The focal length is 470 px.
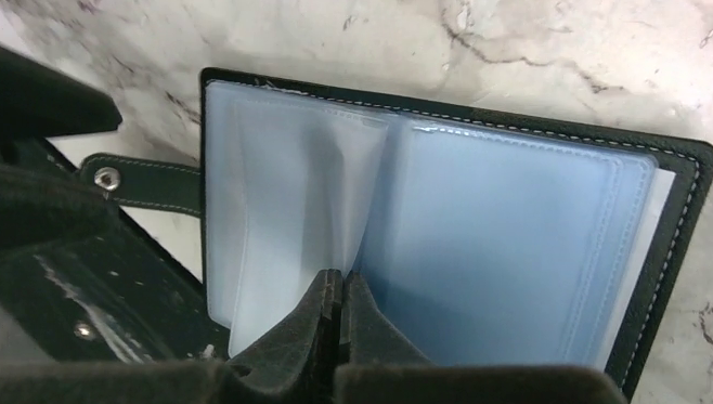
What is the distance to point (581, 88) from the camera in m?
0.131

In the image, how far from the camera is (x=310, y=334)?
0.091m

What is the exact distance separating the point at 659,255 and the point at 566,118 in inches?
1.74

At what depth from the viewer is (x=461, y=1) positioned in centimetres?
13.9

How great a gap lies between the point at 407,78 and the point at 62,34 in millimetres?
169

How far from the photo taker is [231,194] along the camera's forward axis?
0.171 meters

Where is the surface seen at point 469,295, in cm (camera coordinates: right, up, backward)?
(3.3, -2.7, -13.6)

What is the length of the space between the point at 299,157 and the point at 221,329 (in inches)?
4.21

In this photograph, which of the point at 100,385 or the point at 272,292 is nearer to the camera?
the point at 100,385

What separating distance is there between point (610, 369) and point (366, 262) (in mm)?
75

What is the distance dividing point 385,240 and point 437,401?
0.111 m

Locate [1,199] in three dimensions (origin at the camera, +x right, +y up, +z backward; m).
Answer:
(-0.081, 0.000, -0.106)

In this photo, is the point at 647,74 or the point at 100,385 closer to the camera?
the point at 100,385

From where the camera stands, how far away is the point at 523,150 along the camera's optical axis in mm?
122

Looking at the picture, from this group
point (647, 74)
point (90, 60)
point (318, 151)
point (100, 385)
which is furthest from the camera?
point (90, 60)

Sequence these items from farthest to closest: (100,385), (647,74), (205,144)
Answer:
(205,144) > (647,74) > (100,385)

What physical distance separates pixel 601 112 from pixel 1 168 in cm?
15.1

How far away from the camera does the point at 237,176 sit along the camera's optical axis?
0.551ft

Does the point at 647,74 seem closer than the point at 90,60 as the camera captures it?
Yes

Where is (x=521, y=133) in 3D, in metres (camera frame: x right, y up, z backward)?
(0.043, 0.018, -0.122)

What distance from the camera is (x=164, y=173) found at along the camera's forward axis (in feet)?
0.617

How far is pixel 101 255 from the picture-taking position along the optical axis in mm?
243

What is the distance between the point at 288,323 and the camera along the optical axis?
0.322 feet
